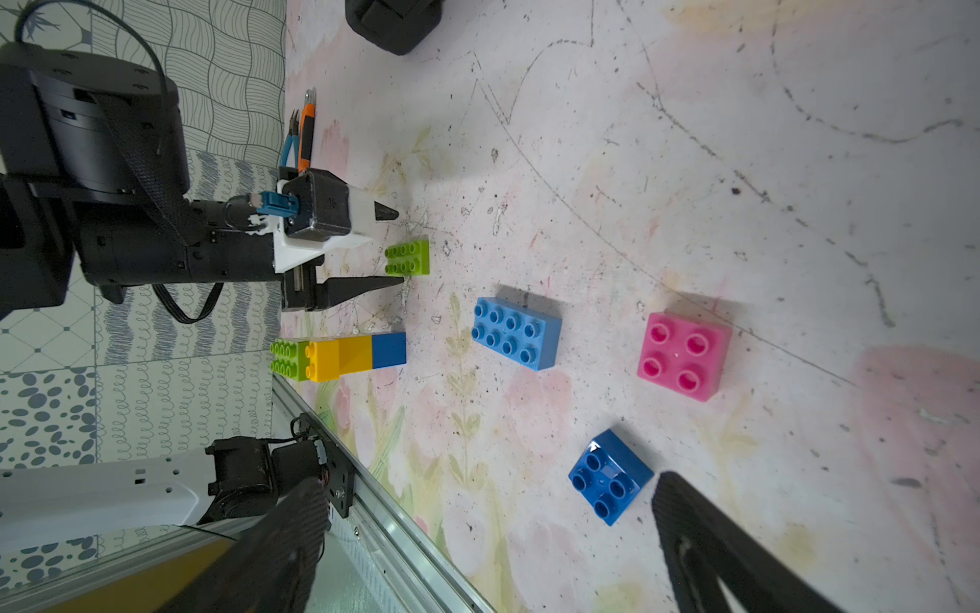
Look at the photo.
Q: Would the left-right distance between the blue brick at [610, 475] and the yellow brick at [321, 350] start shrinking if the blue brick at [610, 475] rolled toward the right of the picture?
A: No
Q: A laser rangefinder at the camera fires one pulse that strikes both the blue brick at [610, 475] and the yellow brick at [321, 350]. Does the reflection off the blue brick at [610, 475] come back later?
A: No
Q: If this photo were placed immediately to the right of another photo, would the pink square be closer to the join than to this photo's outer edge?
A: No
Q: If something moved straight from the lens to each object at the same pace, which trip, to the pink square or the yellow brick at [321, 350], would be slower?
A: The yellow brick
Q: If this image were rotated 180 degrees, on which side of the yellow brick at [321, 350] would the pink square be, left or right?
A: Left
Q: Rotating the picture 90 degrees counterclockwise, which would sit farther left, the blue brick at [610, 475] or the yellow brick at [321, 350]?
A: The yellow brick
